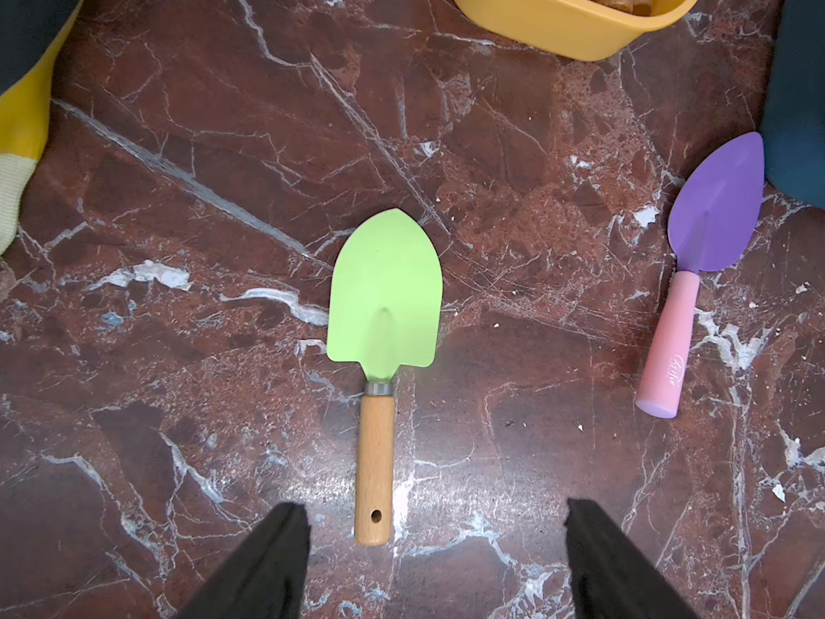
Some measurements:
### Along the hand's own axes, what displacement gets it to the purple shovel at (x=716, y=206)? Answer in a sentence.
Relative to the gripper's fingertips, the purple shovel at (x=716, y=206) is positioned 8.6 in right, 0.2 in up and 9.6 in forward.

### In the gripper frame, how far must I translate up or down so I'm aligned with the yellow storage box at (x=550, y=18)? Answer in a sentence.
In the gripper frame, the vertical correction needed to align with the yellow storage box is 4.7 in up.

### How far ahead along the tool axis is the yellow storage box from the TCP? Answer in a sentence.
Looking down the gripper's axis, the fingertips are behind the yellow storage box by 8.7 in.

